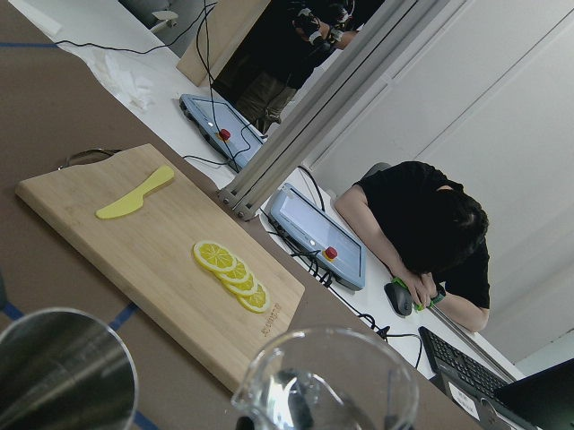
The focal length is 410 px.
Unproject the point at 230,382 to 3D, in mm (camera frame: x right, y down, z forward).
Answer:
(-60, 176, 432)

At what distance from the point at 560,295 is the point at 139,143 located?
225.8 cm

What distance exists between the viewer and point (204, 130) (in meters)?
1.048

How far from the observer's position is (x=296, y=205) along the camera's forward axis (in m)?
1.079

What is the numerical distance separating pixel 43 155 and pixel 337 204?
957 mm

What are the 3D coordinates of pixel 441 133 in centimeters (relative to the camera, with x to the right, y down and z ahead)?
(88.7, -46.6, 239.4)

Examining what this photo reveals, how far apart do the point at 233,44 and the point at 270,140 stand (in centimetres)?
75.5

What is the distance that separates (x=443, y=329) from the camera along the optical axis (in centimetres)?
124.8

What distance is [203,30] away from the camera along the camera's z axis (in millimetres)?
1220

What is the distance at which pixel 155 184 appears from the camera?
55.9 cm

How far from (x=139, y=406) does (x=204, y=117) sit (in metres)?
0.830

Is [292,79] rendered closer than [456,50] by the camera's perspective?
Yes

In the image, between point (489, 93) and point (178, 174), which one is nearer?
point (178, 174)

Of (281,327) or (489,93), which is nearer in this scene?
(281,327)

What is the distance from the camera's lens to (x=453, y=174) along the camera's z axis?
2461 millimetres

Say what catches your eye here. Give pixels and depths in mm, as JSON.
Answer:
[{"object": "person", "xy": [421, 234], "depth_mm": 1246}]

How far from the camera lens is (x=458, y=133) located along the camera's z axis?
7.787 ft

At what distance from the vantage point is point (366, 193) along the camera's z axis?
133.6 cm
